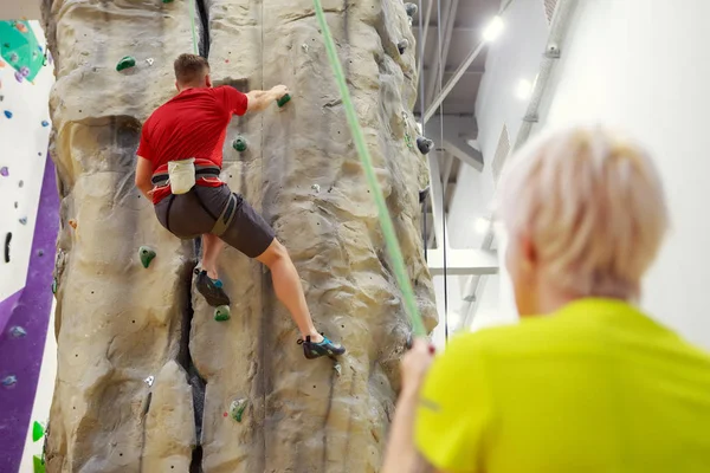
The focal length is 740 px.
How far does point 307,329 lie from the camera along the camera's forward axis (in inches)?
103

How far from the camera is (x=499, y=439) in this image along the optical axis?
68cm

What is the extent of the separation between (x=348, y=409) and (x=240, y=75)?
4.87 ft

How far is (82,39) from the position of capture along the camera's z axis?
3.19m

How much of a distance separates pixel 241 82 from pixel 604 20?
3.63 m

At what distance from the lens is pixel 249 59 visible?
3.21 meters

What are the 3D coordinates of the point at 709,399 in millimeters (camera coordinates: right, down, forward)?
(340, 156, 712)

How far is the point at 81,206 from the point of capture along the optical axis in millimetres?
2975

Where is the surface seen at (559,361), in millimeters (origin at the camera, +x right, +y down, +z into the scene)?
(190, 116, 692)

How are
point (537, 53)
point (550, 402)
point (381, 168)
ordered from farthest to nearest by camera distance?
point (537, 53) → point (381, 168) → point (550, 402)

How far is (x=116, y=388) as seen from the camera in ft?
8.96

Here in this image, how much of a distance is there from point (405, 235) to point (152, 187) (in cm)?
110

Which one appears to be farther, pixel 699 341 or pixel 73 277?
pixel 699 341

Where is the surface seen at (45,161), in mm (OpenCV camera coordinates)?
(-2432, -591, 5844)

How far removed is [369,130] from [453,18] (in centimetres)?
599

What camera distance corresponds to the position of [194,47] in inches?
124

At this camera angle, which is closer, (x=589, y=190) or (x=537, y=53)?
(x=589, y=190)

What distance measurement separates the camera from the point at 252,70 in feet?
10.5

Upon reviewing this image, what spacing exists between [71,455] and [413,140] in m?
2.06

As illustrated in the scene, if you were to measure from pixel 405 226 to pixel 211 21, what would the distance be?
1.26 meters

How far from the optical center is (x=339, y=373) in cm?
267

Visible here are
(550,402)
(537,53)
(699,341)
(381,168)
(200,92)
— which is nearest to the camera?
(550,402)

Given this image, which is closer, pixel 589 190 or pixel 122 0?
pixel 589 190
